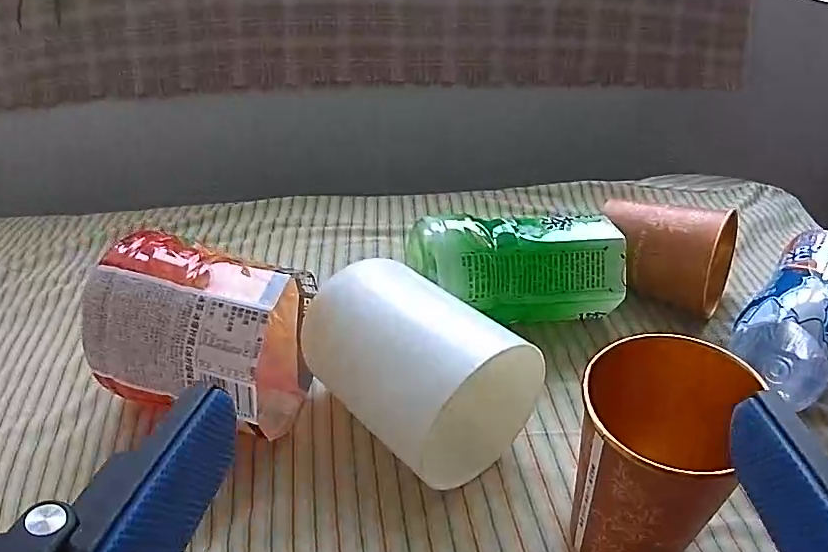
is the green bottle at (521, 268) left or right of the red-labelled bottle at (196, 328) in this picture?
Right.
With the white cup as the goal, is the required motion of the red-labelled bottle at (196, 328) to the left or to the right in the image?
Right.
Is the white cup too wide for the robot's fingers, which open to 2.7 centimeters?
Yep.
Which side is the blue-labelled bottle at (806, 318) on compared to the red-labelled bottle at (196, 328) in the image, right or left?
Right.
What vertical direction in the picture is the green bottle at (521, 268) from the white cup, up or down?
Up.
